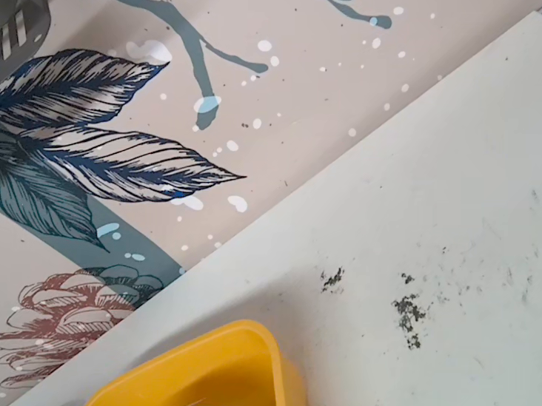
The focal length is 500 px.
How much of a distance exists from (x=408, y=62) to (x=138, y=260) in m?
0.405

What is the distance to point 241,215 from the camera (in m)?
0.643

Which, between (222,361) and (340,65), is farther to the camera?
(340,65)

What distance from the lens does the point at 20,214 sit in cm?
57.9

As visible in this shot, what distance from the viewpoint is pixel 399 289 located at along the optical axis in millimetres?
457

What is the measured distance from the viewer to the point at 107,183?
1.900 ft

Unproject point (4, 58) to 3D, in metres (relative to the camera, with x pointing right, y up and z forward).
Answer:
(-0.173, 0.089, 0.326)

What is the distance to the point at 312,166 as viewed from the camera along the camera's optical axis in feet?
2.036

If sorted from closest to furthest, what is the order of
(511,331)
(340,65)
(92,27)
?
(511,331)
(92,27)
(340,65)

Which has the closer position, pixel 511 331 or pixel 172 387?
pixel 511 331

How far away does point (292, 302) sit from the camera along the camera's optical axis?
0.524m

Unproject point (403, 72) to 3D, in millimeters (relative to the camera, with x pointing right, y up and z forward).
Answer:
(156, 144, 569)

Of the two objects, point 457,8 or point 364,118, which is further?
point 364,118

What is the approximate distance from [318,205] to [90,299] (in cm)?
32.7

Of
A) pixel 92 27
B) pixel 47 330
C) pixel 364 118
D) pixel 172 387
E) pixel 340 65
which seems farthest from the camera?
pixel 47 330

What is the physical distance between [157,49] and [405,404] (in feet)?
1.247

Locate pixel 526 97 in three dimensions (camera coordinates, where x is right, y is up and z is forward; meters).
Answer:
(0.256, 0.099, 0.481)

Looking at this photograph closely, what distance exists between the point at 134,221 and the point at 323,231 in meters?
0.235

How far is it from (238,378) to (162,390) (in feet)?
0.256

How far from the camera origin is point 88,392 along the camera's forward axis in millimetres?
638

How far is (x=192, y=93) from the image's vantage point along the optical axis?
53.5 centimetres

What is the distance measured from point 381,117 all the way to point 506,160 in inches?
6.93

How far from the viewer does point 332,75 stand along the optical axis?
555mm
